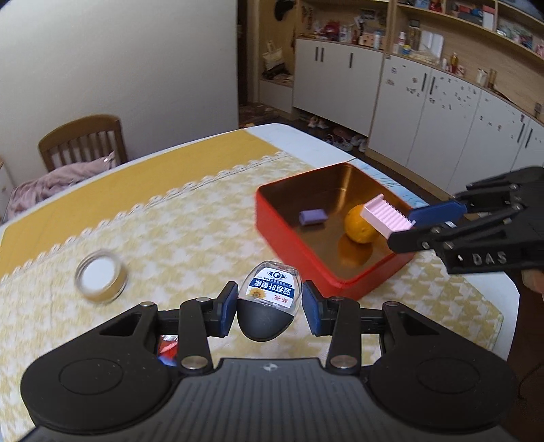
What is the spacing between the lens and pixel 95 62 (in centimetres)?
71.6

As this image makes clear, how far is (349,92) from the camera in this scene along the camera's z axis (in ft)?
6.430

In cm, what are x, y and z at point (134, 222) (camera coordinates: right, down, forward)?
(-22.0, -0.6, 37.4)

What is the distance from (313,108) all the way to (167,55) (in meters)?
1.776

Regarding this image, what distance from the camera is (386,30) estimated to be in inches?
55.38

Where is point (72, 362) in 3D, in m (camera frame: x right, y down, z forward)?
(-0.053, 0.037, 0.046)

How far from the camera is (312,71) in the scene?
2.150 metres

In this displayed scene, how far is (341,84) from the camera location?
1978 mm

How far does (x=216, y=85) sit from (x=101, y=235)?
1.131m

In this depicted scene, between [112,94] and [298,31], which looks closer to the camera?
[112,94]

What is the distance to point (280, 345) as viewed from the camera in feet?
0.810

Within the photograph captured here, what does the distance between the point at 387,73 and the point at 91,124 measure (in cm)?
199.8

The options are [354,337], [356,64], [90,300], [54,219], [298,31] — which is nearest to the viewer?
[354,337]

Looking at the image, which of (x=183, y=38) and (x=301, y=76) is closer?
(x=183, y=38)

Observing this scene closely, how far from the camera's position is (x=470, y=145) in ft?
4.349

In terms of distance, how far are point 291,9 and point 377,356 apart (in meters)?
3.252

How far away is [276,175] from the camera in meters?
0.480

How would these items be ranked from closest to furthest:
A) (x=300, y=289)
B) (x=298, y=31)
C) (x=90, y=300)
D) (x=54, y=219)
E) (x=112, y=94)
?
1. (x=300, y=289)
2. (x=90, y=300)
3. (x=54, y=219)
4. (x=112, y=94)
5. (x=298, y=31)

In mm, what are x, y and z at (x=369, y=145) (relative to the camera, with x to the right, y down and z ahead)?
(884, -722, 2056)

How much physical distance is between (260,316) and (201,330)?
0.069 meters

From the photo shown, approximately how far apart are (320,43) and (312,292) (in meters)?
2.531

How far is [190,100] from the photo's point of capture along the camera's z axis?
45.13 inches

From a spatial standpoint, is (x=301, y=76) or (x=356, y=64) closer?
(x=356, y=64)
